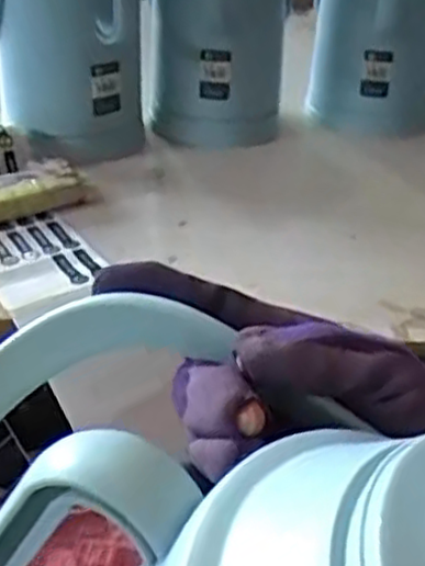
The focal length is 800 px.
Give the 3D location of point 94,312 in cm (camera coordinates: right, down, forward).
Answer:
(-4.4, 1.1, 30.5)

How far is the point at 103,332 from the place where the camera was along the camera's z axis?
305 mm

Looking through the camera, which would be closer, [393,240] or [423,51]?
[393,240]

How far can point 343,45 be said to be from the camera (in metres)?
0.907

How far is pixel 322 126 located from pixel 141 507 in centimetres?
76.8

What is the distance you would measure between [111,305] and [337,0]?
702 mm

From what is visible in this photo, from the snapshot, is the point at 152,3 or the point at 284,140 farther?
the point at 284,140

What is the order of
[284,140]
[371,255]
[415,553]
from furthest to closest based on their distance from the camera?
[284,140] → [371,255] → [415,553]

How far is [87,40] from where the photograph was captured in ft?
3.497

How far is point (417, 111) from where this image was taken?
0.962 meters

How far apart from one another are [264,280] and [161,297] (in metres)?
0.394

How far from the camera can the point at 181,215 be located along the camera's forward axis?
30.48 inches

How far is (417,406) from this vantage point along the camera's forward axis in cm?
28.3

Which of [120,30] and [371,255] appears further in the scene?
[120,30]

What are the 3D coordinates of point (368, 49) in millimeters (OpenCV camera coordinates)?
(176, -263, 881)

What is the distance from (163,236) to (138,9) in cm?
25.4

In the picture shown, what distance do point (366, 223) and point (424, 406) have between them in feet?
1.601

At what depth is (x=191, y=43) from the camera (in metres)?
0.829

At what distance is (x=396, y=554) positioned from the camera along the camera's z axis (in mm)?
174

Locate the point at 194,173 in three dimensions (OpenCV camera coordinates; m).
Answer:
(-0.019, -0.116, 0.843)

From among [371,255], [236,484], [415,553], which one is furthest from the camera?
[371,255]

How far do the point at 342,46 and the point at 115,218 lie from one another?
35.4 centimetres

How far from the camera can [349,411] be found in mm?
288
